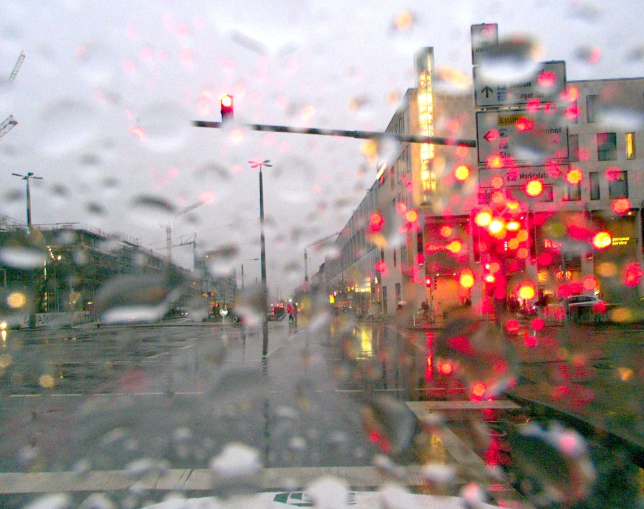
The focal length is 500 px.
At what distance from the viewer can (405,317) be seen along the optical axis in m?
56.7

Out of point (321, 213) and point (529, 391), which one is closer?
point (529, 391)

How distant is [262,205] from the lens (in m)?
47.1

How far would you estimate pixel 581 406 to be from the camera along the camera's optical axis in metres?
6.48

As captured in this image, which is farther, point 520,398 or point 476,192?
point 476,192

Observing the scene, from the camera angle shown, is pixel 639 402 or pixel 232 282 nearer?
pixel 639 402

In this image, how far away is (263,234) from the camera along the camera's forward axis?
46.9 meters

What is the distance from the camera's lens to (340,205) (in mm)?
57569

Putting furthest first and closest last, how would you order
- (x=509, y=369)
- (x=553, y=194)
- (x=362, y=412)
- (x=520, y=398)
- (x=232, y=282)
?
(x=362, y=412)
(x=553, y=194)
(x=232, y=282)
(x=509, y=369)
(x=520, y=398)

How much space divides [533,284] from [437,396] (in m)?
41.7

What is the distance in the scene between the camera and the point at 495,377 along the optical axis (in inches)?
378

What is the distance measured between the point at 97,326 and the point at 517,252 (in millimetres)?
39485

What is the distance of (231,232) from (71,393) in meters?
32.4

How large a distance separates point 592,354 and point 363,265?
150 feet

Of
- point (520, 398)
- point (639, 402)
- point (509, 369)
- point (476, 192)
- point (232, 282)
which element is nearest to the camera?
point (639, 402)

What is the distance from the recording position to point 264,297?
152 ft

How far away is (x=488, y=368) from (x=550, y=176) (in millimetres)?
4443

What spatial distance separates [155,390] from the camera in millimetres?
8489

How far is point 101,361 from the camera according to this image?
43.2ft

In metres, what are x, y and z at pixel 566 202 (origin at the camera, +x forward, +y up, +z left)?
(46.59, 4.52, -22.11)

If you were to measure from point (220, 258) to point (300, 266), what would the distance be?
18.6m

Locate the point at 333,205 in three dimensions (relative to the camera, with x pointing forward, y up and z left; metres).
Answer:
(57.64, 5.36, -1.31)

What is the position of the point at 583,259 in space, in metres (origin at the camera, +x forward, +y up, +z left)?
(46.32, -0.59, -23.78)
